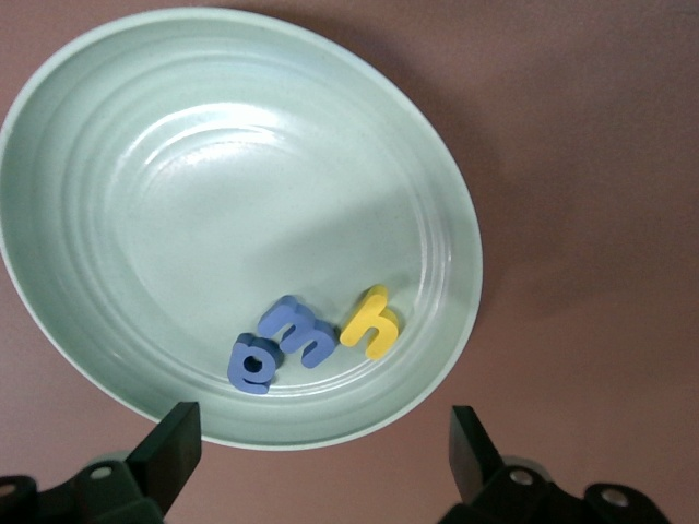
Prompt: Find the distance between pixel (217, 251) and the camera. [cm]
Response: Looks like 19.6 cm.

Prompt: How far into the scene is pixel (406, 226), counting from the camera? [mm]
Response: 182 mm from the camera.

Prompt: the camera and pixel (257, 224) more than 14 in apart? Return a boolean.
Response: false

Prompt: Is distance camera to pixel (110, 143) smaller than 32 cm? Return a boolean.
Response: true

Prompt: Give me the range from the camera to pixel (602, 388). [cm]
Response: 22.2 cm from the camera.

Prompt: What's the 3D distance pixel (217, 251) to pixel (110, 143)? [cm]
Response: ~6.2 cm

